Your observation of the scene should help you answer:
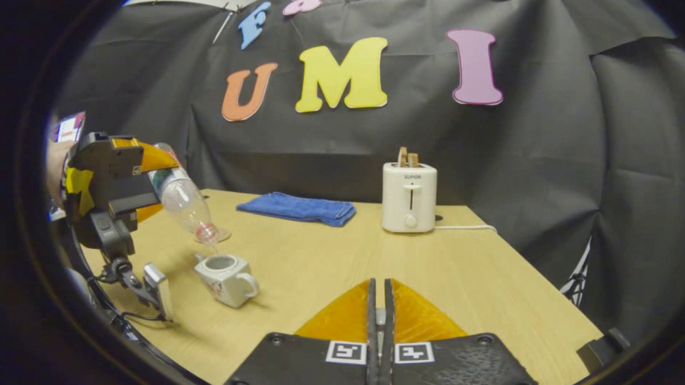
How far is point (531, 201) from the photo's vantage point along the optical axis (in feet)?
1.691

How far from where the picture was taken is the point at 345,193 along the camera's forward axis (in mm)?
810

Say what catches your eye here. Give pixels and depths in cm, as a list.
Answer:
- white toaster [408,197]: 48.9 cm
- teapot [225,277]: 22.3 cm
- folded blue cloth [296,208]: 67.7 cm
- wooden table [467,275]: 29.7 cm

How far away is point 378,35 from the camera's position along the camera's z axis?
0.640 m

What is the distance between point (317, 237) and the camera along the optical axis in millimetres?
511

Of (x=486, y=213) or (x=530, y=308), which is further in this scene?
(x=486, y=213)

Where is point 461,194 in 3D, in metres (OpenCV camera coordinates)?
(0.391, 0.011, 0.678)

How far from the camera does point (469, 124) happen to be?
0.579 meters

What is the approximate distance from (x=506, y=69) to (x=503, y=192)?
455mm

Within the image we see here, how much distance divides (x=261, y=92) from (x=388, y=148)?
2.094ft

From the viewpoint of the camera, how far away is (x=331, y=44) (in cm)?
71.9

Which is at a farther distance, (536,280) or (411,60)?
(411,60)

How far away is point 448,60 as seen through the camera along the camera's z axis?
0.539 meters

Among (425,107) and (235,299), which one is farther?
(425,107)

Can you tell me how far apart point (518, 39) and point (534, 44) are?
0.207 ft

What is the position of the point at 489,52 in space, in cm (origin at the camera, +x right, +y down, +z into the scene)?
(43.0, -49.7, 45.9)

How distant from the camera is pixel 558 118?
1.334 feet

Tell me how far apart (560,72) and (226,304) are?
102.0 cm
